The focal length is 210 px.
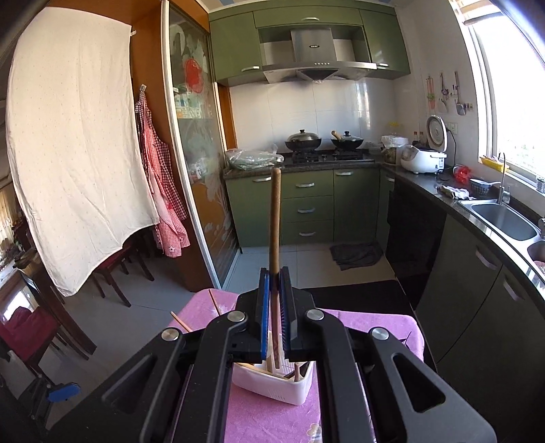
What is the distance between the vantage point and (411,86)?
1264mm

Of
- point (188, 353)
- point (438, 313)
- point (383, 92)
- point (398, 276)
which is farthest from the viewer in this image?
point (383, 92)

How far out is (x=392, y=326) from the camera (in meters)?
0.365

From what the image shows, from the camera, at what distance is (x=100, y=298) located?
4.913ft

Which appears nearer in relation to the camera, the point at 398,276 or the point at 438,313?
the point at 438,313

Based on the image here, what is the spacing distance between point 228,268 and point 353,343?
1.695 metres

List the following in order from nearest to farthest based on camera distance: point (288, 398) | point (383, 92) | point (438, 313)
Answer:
point (288, 398), point (438, 313), point (383, 92)

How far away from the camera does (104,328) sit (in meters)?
1.173

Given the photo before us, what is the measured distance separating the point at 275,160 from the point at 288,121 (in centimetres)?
53.3

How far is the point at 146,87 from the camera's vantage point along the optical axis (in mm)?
888

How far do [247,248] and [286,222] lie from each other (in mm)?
486

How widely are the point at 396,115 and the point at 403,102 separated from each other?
188 millimetres

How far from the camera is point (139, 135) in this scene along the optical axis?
3.184 feet

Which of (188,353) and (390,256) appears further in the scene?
(390,256)

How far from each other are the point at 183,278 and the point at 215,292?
1096 millimetres

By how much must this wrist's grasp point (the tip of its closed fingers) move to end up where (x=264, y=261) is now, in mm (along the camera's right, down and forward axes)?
(-59, 289, 1741)

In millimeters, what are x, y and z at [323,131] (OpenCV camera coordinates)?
(523, -924, 1878)

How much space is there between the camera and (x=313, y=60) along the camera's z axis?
1.337 m

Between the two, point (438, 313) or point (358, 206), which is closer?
point (438, 313)

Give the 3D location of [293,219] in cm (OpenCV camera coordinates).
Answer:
(19.6, -4.5, 177.5)

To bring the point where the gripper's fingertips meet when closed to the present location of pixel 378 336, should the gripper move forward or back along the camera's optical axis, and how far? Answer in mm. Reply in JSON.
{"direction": "back", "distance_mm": 65}

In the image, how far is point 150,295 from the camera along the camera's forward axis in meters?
1.549

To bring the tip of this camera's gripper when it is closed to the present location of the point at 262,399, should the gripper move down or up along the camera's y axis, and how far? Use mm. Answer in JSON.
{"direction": "down", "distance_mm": 273}

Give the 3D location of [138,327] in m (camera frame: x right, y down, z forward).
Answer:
(-1.004, 0.782, 1.222)

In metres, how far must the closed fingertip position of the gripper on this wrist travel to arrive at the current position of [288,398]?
0.252

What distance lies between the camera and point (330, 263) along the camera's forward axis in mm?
1706

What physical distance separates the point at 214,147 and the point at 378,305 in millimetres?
1671
